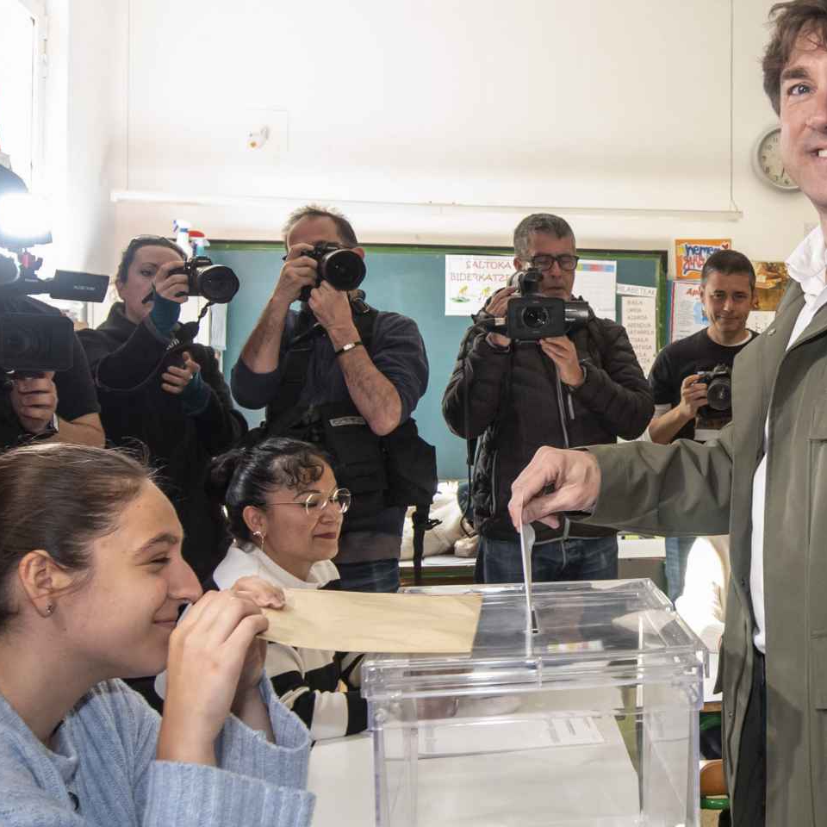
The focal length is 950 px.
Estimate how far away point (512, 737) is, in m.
0.964
